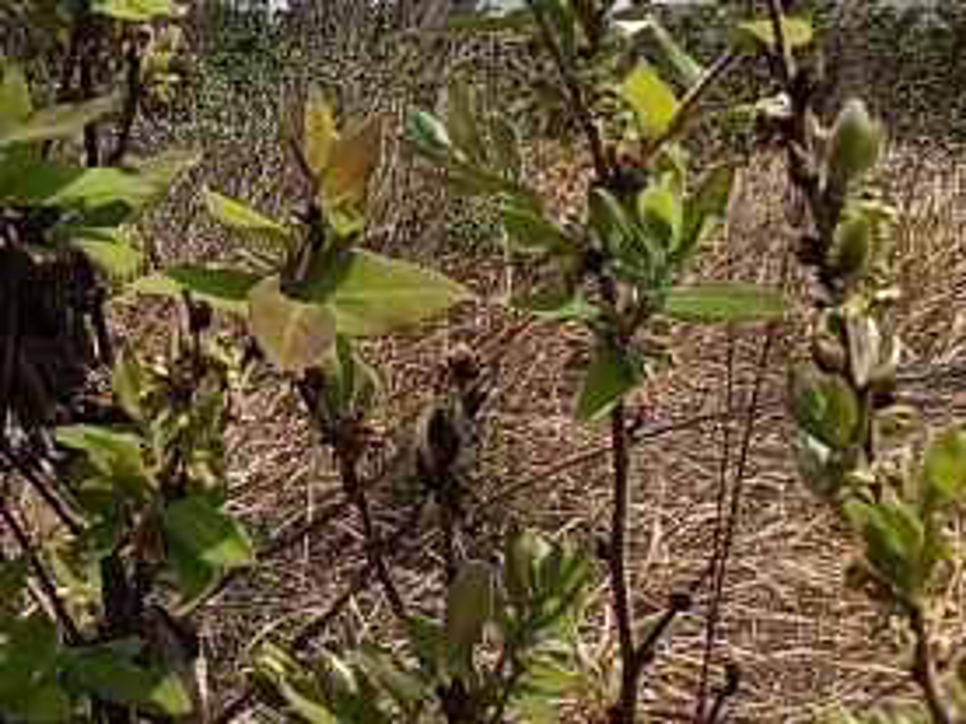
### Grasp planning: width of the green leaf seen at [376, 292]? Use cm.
2.6

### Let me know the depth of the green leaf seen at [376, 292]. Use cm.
101.8

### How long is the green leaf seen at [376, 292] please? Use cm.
6.0

